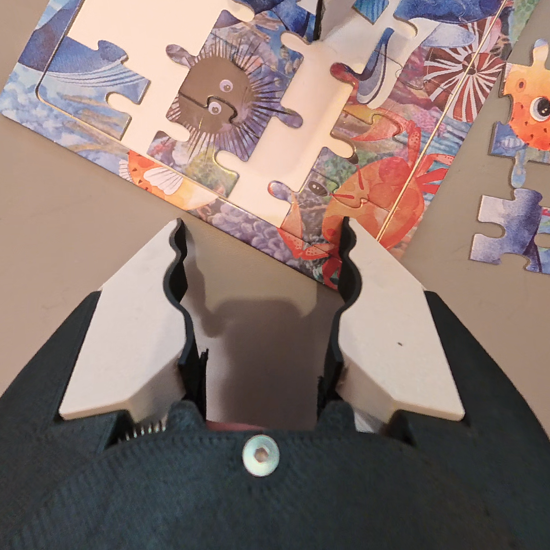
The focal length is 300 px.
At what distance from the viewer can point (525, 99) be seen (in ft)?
0.497

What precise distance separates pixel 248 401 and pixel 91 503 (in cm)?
12.0

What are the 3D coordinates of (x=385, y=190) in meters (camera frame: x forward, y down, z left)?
(0.153, -0.045, -0.057)

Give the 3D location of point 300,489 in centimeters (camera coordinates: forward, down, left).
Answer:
(4.9, 3.2, -0.4)

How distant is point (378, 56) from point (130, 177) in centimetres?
14.1

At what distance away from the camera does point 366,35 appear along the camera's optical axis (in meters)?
0.143

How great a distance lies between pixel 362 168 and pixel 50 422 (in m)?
0.153

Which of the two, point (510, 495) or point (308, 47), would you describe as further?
point (308, 47)

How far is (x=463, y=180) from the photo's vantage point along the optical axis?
0.156 m

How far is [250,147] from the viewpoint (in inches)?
5.75

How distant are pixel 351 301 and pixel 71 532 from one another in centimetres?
8.1

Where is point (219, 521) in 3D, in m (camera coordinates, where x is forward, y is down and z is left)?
(0.045, 0.035, 0.008)

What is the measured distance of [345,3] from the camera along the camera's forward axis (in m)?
0.119

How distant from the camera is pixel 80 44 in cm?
13.4

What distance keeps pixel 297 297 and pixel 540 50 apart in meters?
0.180

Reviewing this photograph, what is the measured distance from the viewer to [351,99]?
14.6 centimetres

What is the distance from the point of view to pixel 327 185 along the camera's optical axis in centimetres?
15.1

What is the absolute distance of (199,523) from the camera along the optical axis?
45 mm

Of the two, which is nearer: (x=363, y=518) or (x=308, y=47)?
(x=363, y=518)

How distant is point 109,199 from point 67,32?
3.37 inches

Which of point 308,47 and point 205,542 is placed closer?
point 205,542
